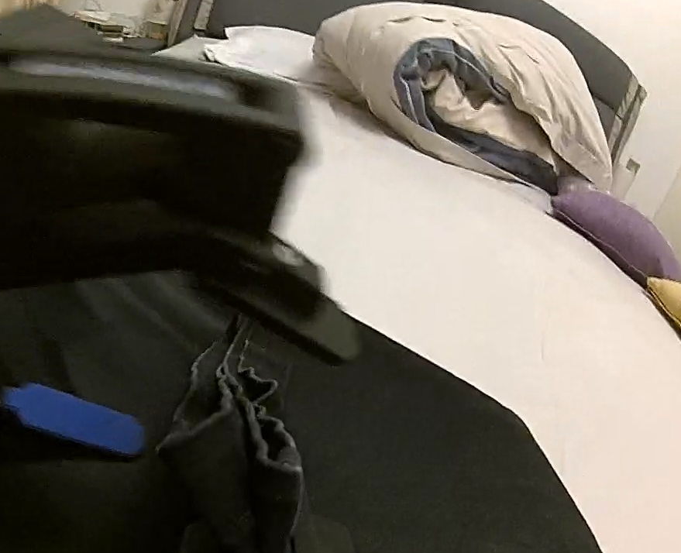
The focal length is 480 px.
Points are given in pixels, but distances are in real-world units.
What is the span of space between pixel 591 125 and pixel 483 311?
1.20 m

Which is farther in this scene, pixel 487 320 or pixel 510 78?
pixel 510 78

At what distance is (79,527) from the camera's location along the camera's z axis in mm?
109

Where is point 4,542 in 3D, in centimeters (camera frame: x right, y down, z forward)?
(-9.4, 7.3, 9.4)

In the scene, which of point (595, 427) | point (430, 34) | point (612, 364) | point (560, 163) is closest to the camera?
point (595, 427)

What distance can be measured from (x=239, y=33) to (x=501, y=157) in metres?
1.02

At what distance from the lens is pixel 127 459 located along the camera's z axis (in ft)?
0.44

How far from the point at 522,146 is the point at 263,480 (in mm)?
1295

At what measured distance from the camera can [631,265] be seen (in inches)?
38.77

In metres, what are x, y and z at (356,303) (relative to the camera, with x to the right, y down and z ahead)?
(0.013, 0.023, 0.394)

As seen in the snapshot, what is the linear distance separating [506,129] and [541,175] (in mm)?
204

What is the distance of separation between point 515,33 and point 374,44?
1.712 ft

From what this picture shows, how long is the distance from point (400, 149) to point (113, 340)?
0.89 metres

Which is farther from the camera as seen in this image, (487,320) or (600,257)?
(600,257)

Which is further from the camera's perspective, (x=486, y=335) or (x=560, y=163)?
(x=560, y=163)

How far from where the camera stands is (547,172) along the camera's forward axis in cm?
127.7

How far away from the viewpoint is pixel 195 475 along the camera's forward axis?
7.9 cm

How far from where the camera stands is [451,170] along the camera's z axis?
1010mm

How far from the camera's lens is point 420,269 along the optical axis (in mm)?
503

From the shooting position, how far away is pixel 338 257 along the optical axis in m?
0.45

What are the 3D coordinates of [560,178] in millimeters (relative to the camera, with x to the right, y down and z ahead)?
(666, -311, 1307)

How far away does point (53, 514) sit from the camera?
10.8 centimetres

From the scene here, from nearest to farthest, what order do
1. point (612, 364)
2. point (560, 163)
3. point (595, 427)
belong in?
point (595, 427) → point (612, 364) → point (560, 163)
